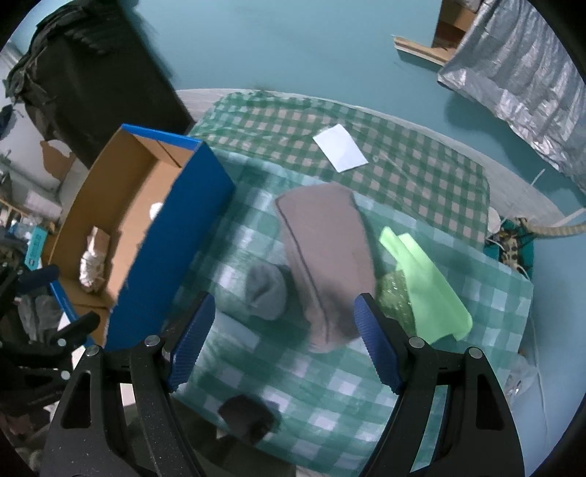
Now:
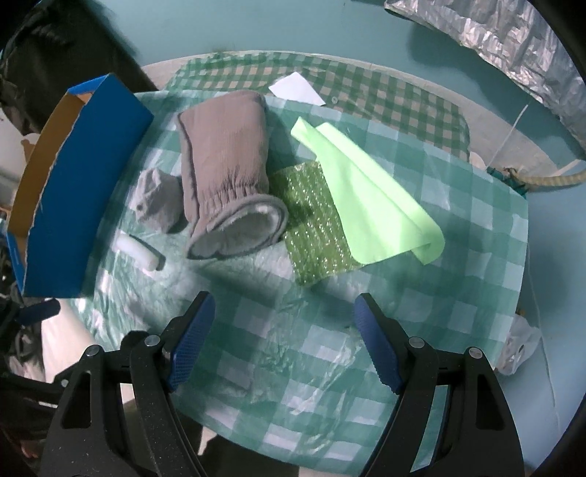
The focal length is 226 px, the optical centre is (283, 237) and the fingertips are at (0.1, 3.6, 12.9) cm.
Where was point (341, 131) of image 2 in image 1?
[416, 241]
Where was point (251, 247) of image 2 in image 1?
[352, 337]
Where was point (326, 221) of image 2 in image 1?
[404, 319]
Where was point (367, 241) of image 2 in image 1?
[427, 330]
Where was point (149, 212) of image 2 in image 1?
[261, 304]
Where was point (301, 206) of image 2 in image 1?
[389, 308]
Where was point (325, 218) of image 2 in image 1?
[403, 316]
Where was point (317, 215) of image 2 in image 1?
[399, 314]
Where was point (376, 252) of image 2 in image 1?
[431, 337]
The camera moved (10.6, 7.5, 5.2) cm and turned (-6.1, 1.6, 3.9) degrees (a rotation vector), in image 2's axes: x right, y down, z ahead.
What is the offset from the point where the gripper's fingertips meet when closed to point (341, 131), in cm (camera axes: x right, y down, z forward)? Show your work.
Match in image 1: (416, 241)
Lens distortion: too large to triangulate
Depth by eye ≈ 21.7 cm
Right of the camera ≈ 6.1 cm
Down from the camera ≈ -11.3 cm
Offset = (right, down, depth) − fingertips = (6.1, -11.3, 21.7) − (0.1, 3.6, 12.9) = (6.0, -14.9, 8.8) cm
Would closing now pinch that exact spot? no
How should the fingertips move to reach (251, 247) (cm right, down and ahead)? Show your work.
Match in image 1: (352, 337)
Lens distortion: too large to triangulate
Depth by eye ≈ 19.8 cm
Right of the camera = (x − centre x) × depth / focal length = (251 − 283) × 19.8 / 226 = -2.8 cm
Down from the camera = (y − centre y) × depth / focal length = (247 − 237) × 19.8 / 226 = 0.9 cm
Offset = (right, down, depth) − fingertips = (-2.8, 0.9, 19.8) − (0.1, 3.6, 12.9) = (-2.9, -2.7, 6.9) cm
Would closing now pinch that exact spot? no
